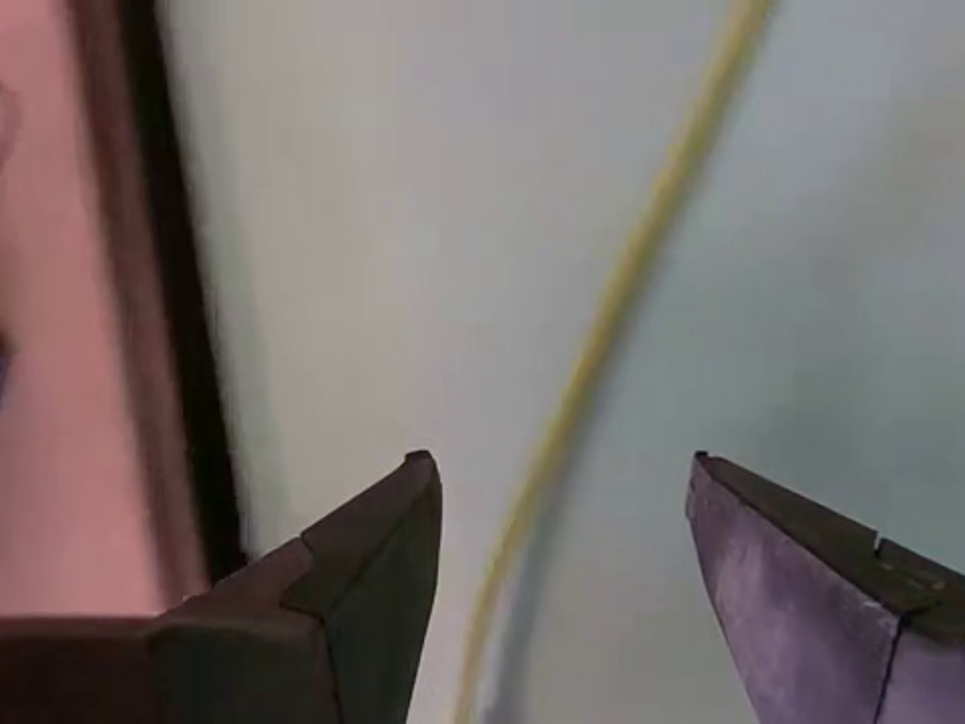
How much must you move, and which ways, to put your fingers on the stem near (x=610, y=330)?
0.9 cm right, 2.0 cm up, 2.1 cm forward
